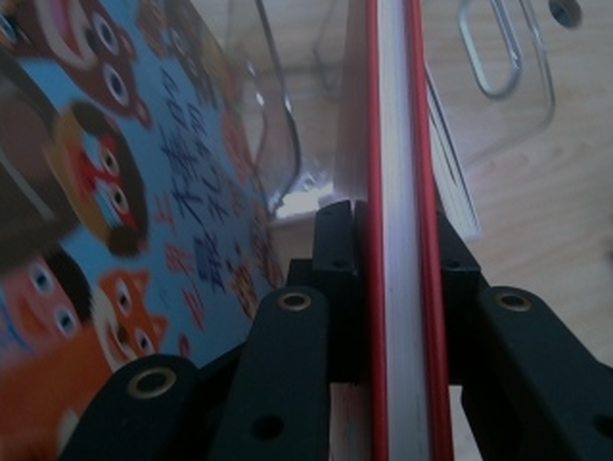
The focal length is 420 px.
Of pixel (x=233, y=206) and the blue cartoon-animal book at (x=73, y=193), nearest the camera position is the blue cartoon-animal book at (x=73, y=193).
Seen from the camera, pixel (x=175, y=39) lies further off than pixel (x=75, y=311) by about 12.4 cm.
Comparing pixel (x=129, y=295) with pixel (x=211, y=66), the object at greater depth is pixel (x=211, y=66).
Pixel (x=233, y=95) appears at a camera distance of 32.2 cm.
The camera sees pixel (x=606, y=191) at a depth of 42.9 cm.
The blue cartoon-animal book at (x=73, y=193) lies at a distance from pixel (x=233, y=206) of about 13.4 cm.
